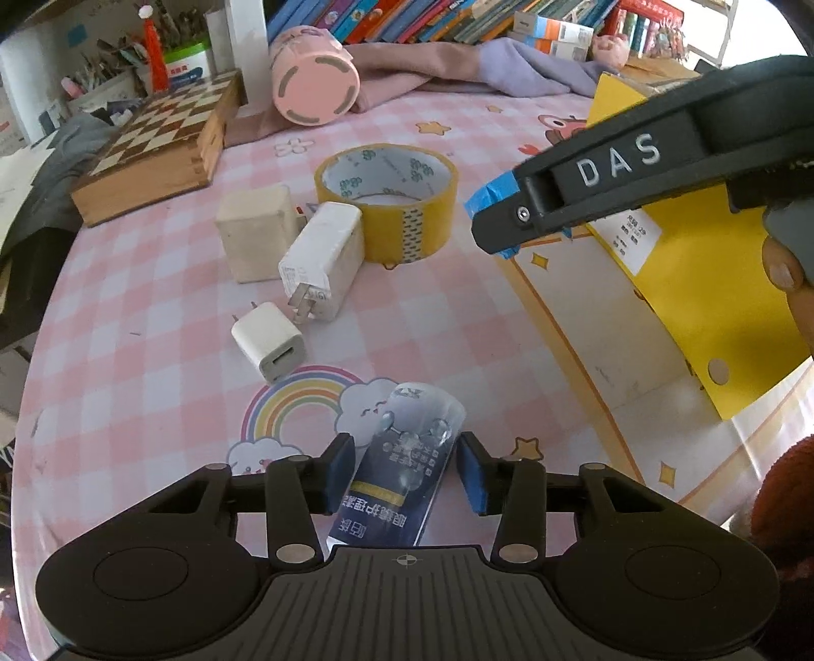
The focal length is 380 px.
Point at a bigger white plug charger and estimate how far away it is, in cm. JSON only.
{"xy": [322, 259], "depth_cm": 17.8}
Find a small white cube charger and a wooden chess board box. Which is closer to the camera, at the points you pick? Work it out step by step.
Small white cube charger: pixel (269, 349), depth ≈ 17.0 cm
Wooden chess board box: pixel (152, 148), depth ≈ 24.8 cm
Comparison: 17.0 < 24.8
Answer: small white cube charger
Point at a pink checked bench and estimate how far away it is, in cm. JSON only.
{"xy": [152, 304], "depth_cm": 21.3}
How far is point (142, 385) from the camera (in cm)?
18.1
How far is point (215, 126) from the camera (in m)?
0.298
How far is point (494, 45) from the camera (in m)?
0.383
